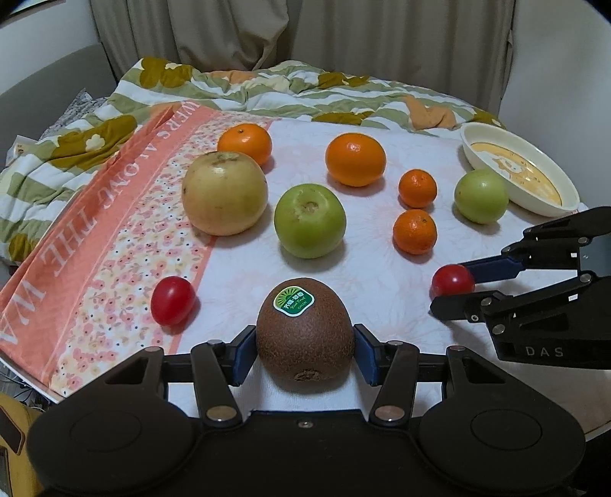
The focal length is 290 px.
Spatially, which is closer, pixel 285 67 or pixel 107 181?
pixel 107 181

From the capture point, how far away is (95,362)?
15.7 centimetres

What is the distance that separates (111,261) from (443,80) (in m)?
1.611

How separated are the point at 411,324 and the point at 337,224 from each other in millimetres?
85

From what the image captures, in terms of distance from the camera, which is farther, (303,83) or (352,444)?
(303,83)

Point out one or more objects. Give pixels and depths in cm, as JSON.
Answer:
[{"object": "cream oval dish", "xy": [519, 174], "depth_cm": 30.7}, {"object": "yellow pear-like fruit", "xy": [224, 193], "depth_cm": 19.5}, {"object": "brown kiwi", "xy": [304, 338], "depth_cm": 12.9}, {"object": "pink flowered cloth", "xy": [95, 213], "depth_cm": 24.4}, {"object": "striped quilt", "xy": [267, 91], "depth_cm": 82.4}]

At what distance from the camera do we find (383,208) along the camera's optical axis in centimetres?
25.3

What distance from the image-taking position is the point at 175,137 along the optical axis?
0.349 m

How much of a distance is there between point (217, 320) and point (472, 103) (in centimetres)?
167.6

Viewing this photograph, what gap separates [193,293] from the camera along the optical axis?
0.182 m

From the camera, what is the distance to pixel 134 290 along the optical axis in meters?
0.197

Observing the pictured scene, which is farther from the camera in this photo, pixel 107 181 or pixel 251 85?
pixel 251 85

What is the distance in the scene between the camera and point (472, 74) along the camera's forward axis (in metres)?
1.042

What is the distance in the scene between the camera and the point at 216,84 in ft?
2.815

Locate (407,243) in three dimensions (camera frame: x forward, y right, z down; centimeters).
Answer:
(20.7, 7.8, -1.8)

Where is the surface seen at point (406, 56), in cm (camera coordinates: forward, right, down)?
(106.3, 49.9, -104.2)

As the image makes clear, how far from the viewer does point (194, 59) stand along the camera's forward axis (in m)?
1.060

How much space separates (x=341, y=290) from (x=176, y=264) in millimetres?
131
